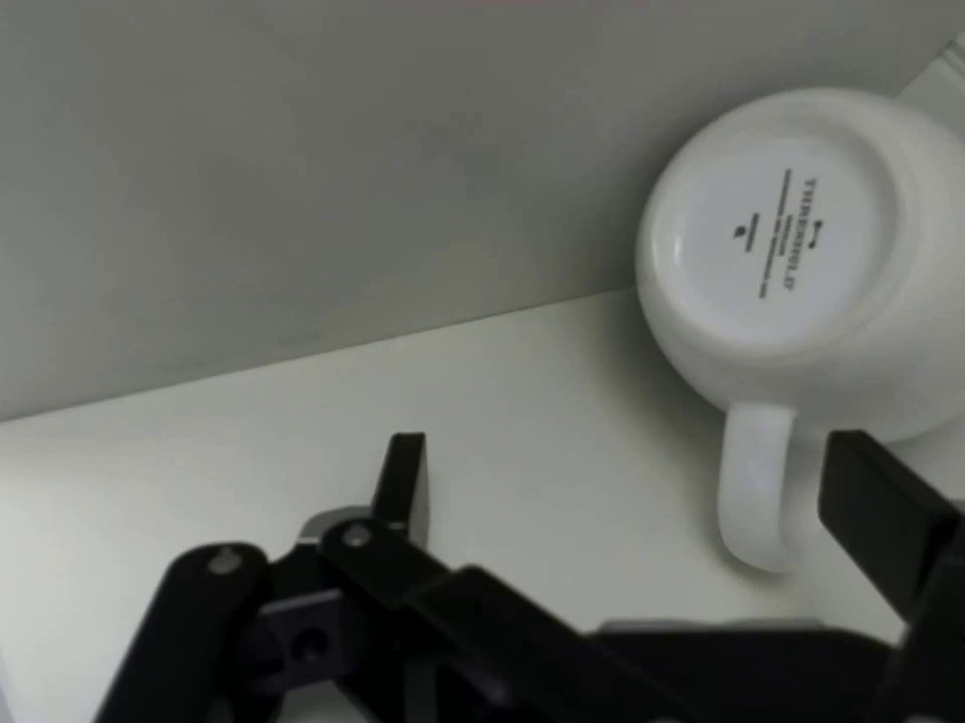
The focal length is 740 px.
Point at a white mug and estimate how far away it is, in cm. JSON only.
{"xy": [843, 270], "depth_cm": 17.0}
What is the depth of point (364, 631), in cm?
11.6
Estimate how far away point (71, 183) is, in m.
0.101
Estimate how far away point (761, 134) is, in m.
0.184
